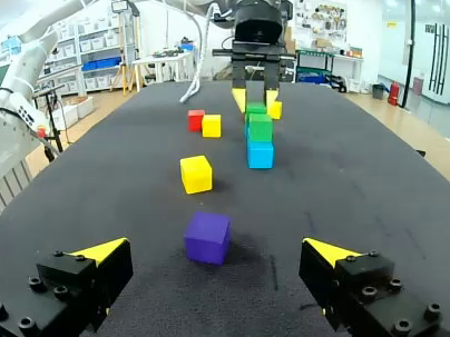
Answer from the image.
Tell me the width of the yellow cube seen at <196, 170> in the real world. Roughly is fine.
3 cm.
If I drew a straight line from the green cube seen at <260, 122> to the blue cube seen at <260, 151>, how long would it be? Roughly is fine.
4 cm.
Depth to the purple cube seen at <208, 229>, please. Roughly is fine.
17 cm.
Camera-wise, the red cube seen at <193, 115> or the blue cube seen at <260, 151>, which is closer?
The blue cube.
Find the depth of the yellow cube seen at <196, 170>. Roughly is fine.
25 cm.
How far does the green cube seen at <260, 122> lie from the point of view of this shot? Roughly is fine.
30 cm.
